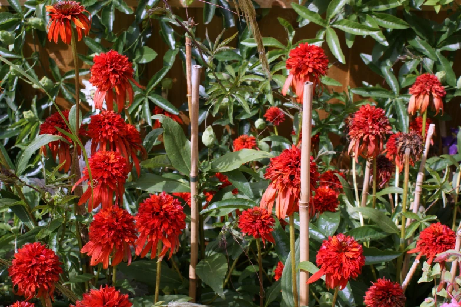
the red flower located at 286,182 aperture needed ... 68 mm.
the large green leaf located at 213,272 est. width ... 48 mm.
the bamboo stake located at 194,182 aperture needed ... 11 mm.
